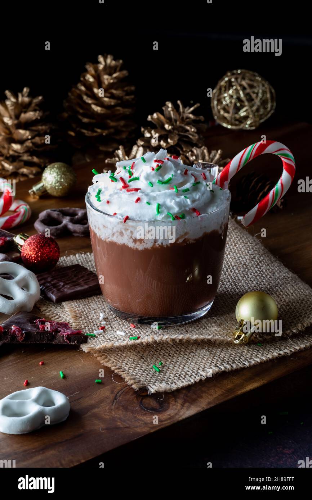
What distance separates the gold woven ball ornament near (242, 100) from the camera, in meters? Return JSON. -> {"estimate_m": 0.798}
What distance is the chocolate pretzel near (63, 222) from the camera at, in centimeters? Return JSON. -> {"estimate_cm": 64.7}
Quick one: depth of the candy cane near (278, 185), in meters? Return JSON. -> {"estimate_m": 0.563}
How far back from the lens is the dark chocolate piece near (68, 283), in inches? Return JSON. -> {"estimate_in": 22.6}
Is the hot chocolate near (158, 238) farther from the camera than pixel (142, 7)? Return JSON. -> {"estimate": false}
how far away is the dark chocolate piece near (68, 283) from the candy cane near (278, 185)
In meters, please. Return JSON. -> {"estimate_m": 0.147}
